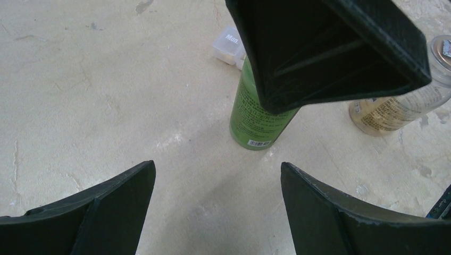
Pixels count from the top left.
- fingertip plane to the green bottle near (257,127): 0.039 metres
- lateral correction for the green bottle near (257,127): Right
